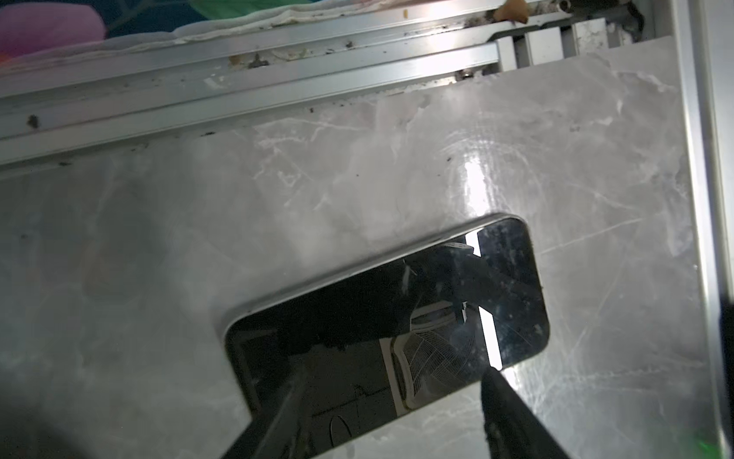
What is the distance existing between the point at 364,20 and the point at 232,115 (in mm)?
98

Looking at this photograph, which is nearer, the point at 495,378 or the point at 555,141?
the point at 495,378

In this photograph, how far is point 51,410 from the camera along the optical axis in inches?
5.46

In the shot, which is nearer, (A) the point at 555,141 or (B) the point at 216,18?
(A) the point at 555,141

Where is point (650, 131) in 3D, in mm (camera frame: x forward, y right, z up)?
(146, 157, 51)

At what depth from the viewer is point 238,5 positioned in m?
0.164

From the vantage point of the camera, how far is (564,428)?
16.4 centimetres

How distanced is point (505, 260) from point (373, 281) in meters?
0.065

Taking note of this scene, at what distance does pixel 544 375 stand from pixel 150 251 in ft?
0.668

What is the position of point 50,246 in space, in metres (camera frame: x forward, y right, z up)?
(0.131, -0.127, -0.006)

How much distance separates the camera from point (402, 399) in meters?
0.141

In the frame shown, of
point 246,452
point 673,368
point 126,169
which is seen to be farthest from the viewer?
point 673,368

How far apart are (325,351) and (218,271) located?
0.191 feet

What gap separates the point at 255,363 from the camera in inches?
5.17

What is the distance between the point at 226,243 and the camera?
136 millimetres

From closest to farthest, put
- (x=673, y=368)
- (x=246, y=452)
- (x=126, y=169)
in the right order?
(x=246, y=452), (x=126, y=169), (x=673, y=368)

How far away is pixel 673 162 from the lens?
14.9cm

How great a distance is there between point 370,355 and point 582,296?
4.73 inches

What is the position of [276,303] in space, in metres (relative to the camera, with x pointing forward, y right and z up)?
(0.129, -0.037, -0.029)

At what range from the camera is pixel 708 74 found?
14.4 cm

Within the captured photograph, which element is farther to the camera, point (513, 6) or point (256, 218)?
point (513, 6)

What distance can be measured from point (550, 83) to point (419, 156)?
76 mm

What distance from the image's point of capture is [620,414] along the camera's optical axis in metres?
0.167
